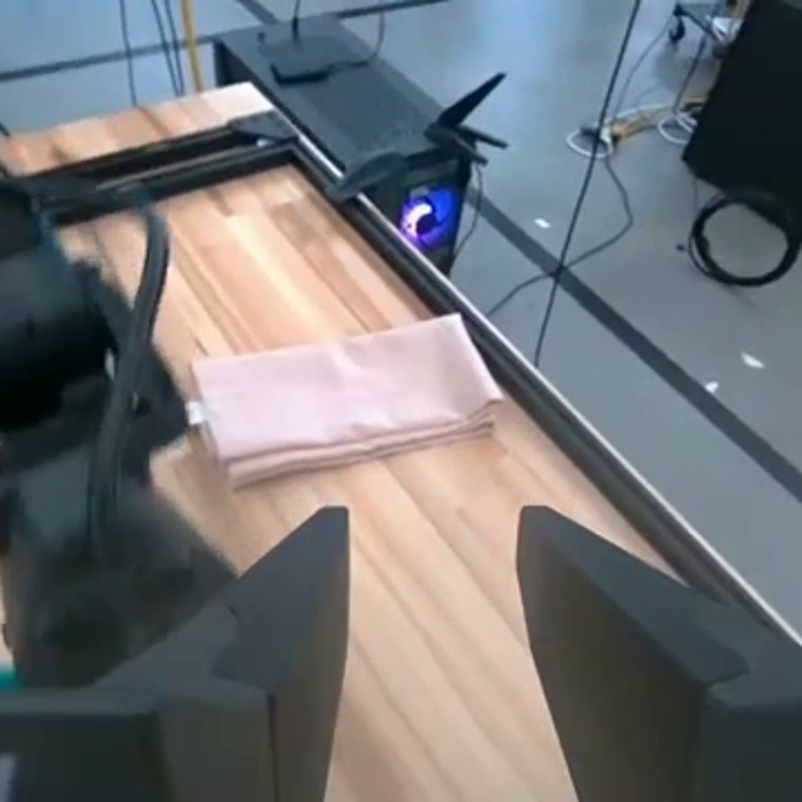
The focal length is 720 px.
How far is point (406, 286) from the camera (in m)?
0.692
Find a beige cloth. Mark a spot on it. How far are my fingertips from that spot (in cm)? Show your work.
Where the fingertips would meet: pixel (446, 528), depth ≈ 10.9 cm
Beige cloth: pixel (368, 397), depth ≈ 58.6 cm
Forward = object depth − fingertip depth = 58.6 − 10.9 = 47.7 cm
Right of the fingertips ≈ -1.7 cm
Down from the fingertips ≈ -2.5 cm
Distance = √(forward² + right² + down²) = √(47.7² + (-1.7)² + (-2.5)²) = 47.8 cm
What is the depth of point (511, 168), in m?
2.400
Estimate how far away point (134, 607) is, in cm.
17.5
